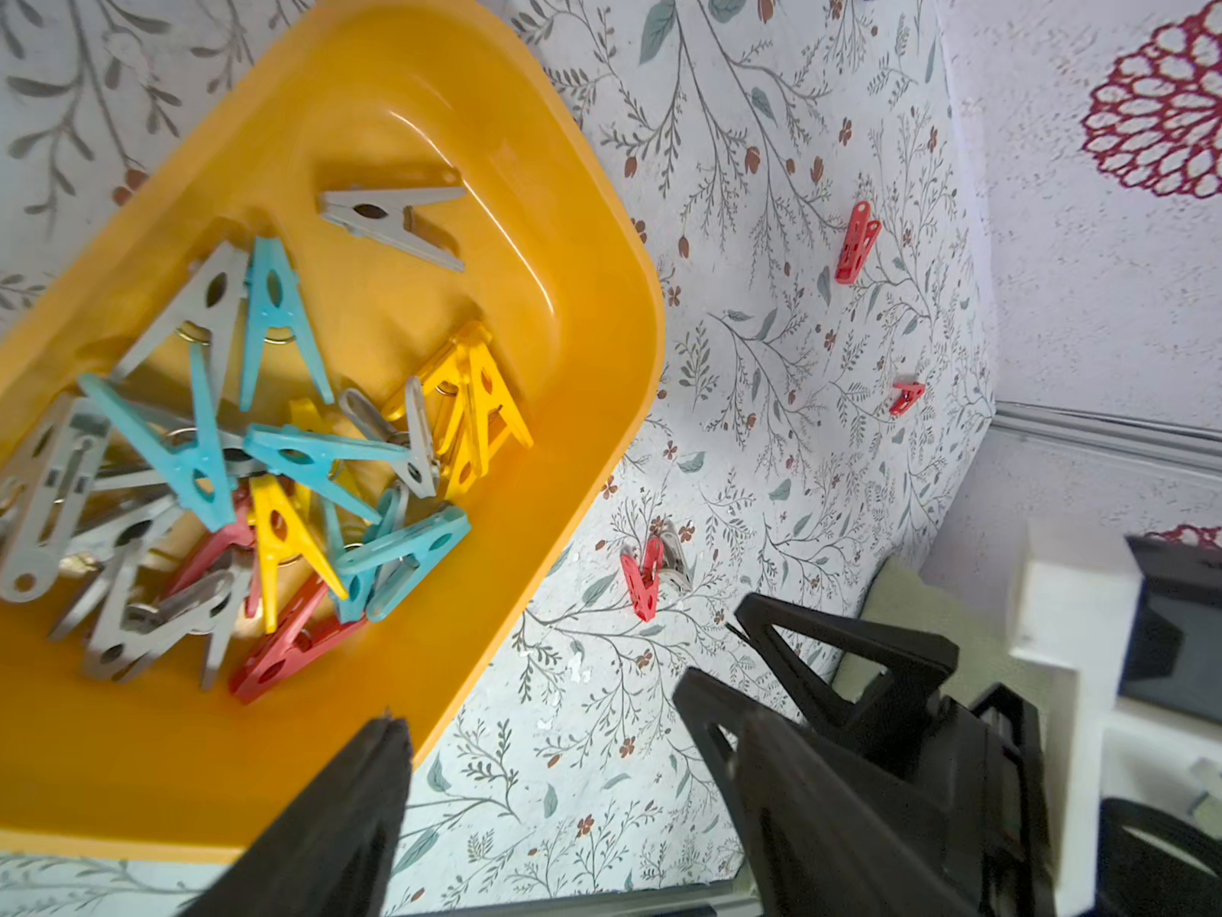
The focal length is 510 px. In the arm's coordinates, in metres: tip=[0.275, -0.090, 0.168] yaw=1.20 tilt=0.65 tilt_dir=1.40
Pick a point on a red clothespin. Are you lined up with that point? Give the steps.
Red clothespin: at (863, 231)
Where the gripper would land if it went straight down: (357, 475)
Error right in the image ≈ 0.395 m
Error up in the image ≈ 0.097 m
Image right, in the arm's axes = (cos(yaw), sin(yaw)) = (cos(1.20), sin(1.20)) = (0.362, 0.932)
Image up, in the arm's axes = (-sin(yaw), cos(yaw)) = (-0.932, 0.362)
Move = error right × image right + error up × image up = 0.395 × (0.362, 0.932) + 0.097 × (-0.932, 0.362) = (0.053, 0.403) m
New position = tip + move = (0.275, -0.090) + (0.053, 0.403) = (0.328, 0.313) m
Length of the move = √(0.053² + 0.403²) = 0.406 m
Lined up (within 0.02 m)? 0.406 ≥ 0.02, so no
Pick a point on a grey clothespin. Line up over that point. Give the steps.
Grey clothespin: at (374, 215)
Where the gripper would land if it went straight down: (357, 475)
Error right in the image ≈ 0.019 m
Error up in the image ≈ 0.094 m
Image right, in the arm's axes = (cos(yaw), sin(yaw)) = (cos(1.20), sin(1.20)) = (0.362, 0.932)
Image up, in the arm's axes = (-sin(yaw), cos(yaw)) = (-0.932, 0.362)
Move = error right × image right + error up × image up = 0.019 × (0.362, 0.932) + 0.094 × (-0.932, 0.362) = (-0.081, 0.052) m
New position = tip + move = (0.275, -0.090) + (-0.081, 0.052) = (0.194, -0.038) m
Length of the move = √((-0.081)² + 0.052²) = 0.096 m
Lined up before moving (within 0.02 m)? 0.096 ≥ 0.02, so no
